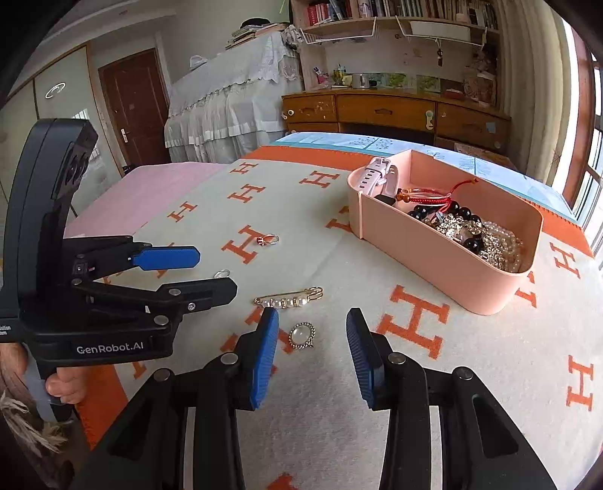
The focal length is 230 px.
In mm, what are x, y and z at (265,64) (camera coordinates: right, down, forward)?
(-275, -1185, 1025)

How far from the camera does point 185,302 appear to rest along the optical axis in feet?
0.37

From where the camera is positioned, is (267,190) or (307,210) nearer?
(307,210)

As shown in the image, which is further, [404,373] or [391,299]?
[391,299]

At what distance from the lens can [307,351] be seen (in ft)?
0.40

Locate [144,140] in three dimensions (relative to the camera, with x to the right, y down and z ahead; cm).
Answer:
(-235.2, -167.4, 234.2)

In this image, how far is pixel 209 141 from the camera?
4.821 ft

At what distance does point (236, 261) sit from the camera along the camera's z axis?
0.598 feet

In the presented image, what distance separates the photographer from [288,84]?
3.837 ft

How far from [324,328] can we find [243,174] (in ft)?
0.92

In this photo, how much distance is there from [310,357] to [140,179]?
5.145 feet

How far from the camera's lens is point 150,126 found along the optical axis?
2309 millimetres

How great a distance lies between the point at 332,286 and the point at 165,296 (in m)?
0.10

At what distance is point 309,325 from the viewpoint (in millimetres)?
132

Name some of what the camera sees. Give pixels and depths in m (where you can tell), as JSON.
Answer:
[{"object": "pink box", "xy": [445, 260], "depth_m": 0.117}, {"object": "pearl safety-pin brooch", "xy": [289, 298], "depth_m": 0.146}, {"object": "round gem brooch", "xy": [302, 336], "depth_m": 0.128}, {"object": "red-stone ring", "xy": [268, 239]}]

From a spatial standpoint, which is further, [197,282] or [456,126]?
[456,126]

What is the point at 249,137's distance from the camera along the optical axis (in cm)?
129.0

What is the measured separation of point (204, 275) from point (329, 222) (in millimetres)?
116
